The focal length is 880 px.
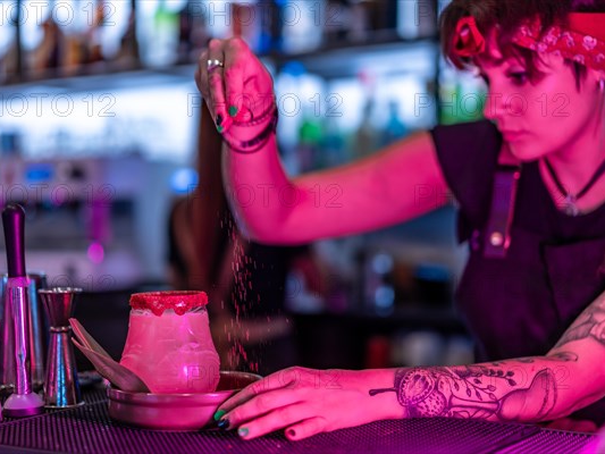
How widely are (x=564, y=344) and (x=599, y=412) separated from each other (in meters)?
0.27

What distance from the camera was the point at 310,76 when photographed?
3.85 meters

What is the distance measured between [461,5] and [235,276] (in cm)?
149

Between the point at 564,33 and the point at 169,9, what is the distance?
9.83 feet

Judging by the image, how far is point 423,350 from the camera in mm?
3422

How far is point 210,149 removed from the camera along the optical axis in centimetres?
277

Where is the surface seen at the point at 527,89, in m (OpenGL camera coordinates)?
(0.40, 0.24, -1.55)

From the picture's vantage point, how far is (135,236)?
163 inches

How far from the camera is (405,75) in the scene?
3.72 metres

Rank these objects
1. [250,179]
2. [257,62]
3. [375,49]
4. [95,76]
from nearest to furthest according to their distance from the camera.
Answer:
[257,62] → [250,179] → [375,49] → [95,76]

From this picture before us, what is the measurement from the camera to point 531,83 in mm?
1543

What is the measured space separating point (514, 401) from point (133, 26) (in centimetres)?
350

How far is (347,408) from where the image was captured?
1.06m

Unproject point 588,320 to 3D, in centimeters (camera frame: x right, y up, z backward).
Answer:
(46, -15, -142)

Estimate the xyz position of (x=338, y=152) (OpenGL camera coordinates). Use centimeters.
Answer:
(15, 31, -372)

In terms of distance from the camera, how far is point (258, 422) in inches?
39.2

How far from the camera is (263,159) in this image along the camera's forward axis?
5.35 feet

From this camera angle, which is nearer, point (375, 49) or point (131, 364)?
point (131, 364)

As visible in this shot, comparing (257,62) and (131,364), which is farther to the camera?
(257,62)

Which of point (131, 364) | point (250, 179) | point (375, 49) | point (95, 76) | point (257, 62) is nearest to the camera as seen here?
point (131, 364)

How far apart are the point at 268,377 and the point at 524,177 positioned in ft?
3.06

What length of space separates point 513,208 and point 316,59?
6.65 feet

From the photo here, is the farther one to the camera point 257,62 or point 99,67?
point 99,67
